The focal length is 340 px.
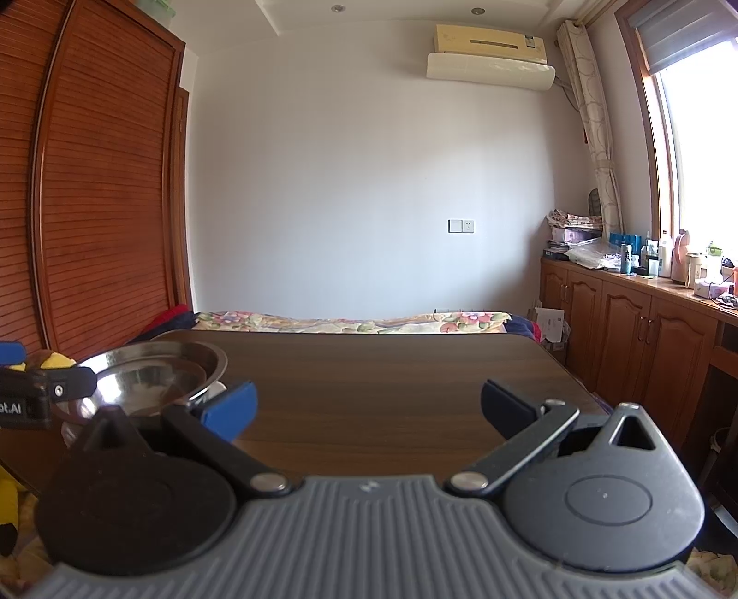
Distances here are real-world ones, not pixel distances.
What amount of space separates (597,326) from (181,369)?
1755mm

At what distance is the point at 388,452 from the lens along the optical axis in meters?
0.26

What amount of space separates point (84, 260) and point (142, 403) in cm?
92.8

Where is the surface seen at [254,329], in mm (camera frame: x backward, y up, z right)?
(-1402, -106, -495)

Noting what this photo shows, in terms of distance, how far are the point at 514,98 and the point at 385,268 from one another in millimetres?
1498

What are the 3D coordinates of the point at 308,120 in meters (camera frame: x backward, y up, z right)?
(-2.005, 1.214, -0.411)

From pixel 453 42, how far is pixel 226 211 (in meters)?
1.90

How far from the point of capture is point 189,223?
2.19 meters

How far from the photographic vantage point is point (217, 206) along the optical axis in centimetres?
215.7

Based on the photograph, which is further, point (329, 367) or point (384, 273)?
point (384, 273)

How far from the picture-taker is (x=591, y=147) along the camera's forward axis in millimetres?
1645

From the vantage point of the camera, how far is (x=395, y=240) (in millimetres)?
2153

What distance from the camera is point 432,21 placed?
1781mm

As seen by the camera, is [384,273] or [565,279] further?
[384,273]

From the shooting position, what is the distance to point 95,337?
0.84 metres

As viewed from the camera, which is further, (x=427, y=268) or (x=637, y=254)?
(x=427, y=268)

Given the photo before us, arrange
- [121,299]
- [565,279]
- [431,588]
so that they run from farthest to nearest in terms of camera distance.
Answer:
1. [565,279]
2. [121,299]
3. [431,588]

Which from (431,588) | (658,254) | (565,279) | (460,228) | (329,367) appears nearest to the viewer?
(431,588)

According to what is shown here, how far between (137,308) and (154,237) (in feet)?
0.98

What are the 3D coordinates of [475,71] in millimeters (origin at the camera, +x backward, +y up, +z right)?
(-1746, 1483, 662)

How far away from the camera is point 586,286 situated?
1.56 metres

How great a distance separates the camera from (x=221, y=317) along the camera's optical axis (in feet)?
4.76

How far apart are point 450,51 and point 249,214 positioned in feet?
5.63
